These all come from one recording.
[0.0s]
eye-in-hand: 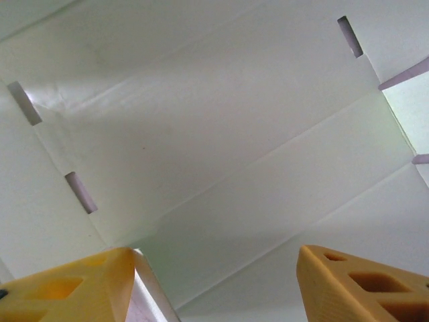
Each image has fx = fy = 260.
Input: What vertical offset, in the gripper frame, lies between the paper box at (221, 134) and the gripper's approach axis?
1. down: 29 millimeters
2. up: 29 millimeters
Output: 2.
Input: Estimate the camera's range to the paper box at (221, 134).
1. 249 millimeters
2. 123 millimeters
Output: 2.
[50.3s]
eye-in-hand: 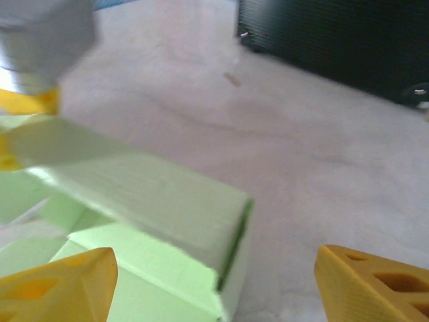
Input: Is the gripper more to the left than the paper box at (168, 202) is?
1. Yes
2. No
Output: 2.
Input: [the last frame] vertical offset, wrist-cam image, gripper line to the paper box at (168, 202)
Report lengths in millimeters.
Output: Up: 5 millimeters
